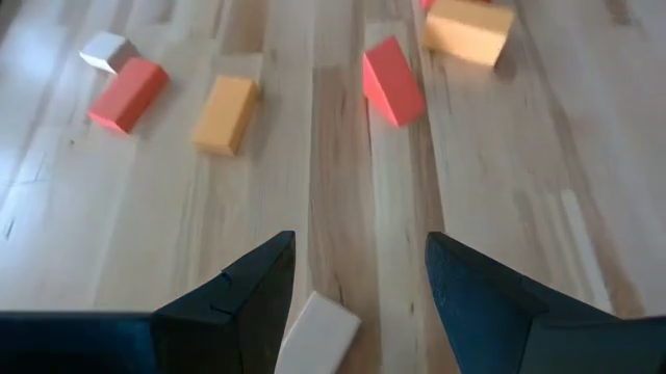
Dragging the mouse pointer from the tan block located at (x=468, y=25) to the orange block located at (x=123, y=102) in this image, which way would it move, left or right?
left
If the tan block located at (x=468, y=25) is towed to the left on screen, is it being pulled toward the orange block located at (x=123, y=102)?
yes
A graduated filter darkens the photo progressively toward its bottom edge. Which of the tan block located at (x=468, y=25) or the orange block located at (x=123, y=102) gets darkened more?
the orange block
